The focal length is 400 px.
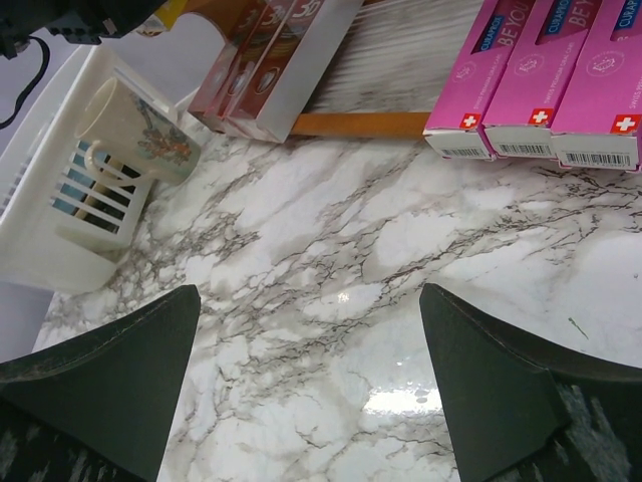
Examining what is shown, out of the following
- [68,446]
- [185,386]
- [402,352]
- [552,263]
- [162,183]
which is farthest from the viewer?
[162,183]

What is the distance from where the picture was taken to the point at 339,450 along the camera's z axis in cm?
26.1

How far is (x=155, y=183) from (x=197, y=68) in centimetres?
21.6

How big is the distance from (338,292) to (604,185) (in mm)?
190

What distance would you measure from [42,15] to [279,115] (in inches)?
7.75

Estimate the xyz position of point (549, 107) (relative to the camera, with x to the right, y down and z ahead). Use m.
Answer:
(0.117, -0.070, 0.202)

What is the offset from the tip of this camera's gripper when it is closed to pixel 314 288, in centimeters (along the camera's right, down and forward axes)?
(-0.2, 1.9, 18.4)

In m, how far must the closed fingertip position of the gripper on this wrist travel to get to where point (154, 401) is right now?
0.06

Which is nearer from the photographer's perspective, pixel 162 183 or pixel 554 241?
pixel 554 241

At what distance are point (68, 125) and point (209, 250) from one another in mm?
261

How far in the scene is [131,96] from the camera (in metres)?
0.50

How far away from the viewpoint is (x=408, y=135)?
0.31 meters

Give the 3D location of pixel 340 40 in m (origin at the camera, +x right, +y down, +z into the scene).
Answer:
(0.018, -0.216, 0.417)

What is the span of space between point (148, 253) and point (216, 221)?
0.15 metres

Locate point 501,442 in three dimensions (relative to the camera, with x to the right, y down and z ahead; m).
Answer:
(0.038, 0.042, 0.083)

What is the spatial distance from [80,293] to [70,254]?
15.0cm

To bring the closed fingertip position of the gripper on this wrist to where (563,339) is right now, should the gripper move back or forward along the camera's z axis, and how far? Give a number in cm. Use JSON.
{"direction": "forward", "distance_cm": 6.0}

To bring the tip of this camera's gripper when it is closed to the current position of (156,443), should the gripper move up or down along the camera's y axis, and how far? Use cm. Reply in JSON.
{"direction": "down", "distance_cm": 3.8}

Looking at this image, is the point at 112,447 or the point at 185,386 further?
the point at 185,386

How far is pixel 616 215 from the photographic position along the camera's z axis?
8.53 inches

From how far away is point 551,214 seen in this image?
9.38 inches

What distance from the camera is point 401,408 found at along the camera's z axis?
24.7 cm

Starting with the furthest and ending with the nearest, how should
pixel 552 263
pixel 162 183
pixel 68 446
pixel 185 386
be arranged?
pixel 162 183
pixel 185 386
pixel 552 263
pixel 68 446

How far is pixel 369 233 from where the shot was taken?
320 mm

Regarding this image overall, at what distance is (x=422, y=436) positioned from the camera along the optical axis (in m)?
0.23

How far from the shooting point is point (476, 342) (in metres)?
0.10

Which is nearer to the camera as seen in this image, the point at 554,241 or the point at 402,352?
the point at 554,241
